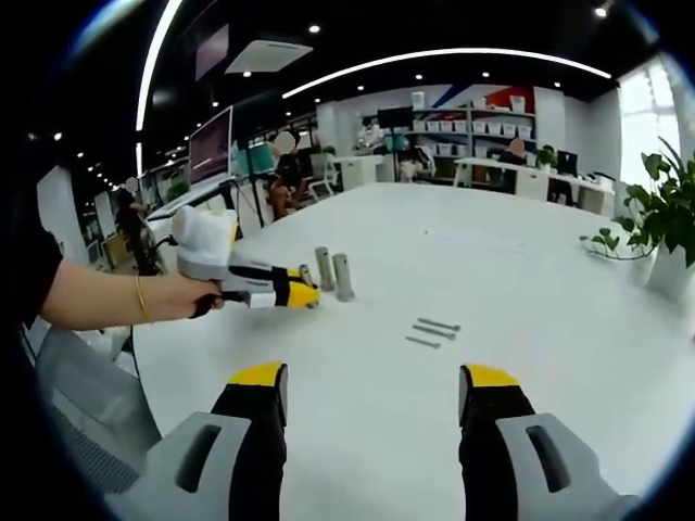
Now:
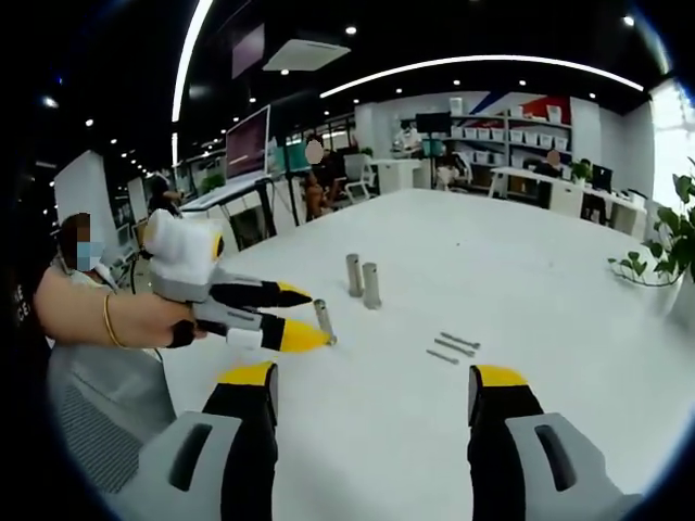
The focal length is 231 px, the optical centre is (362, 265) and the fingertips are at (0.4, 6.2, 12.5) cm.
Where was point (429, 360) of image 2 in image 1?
[409, 346]
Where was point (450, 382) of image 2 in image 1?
[432, 367]
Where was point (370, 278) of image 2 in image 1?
[341, 270]
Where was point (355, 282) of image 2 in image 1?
[326, 276]
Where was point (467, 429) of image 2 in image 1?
[458, 429]
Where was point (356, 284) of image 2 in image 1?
[327, 278]
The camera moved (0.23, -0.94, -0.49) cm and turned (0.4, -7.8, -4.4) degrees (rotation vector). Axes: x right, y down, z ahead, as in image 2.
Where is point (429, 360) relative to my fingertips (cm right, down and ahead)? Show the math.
In image 1: (409, 346)
Lens distortion: small
Without the rotation = (409, 346) rotated by (-0.4, 7.8, 4.4) degrees = (436, 356)
Shift in x = 436 - 429 = 7 px, too small to triangulate
Depth ~ 23.2 cm
Right of the camera ~ 7.5 cm
Down from the camera ~ 10.5 cm
Offset = (right, down, depth) - fingertips = (7.5, 10.5, 23.2) - (0.4, 6.2, 12.5) = (7.1, 4.3, 10.7) cm
Between the fingers? no
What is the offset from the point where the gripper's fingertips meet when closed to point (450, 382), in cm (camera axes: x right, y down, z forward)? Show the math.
In image 1: (432, 367)
Lens distortion: too large to triangulate
Depth ~ 20.1 cm
Right of the camera ~ 9.0 cm
Down from the camera ~ 12.0 cm
Offset = (right, down, depth) - fingertips = (9.0, 12.0, 20.1) - (0.4, 6.2, 12.5) = (8.6, 5.8, 7.6) cm
Between the fingers? no
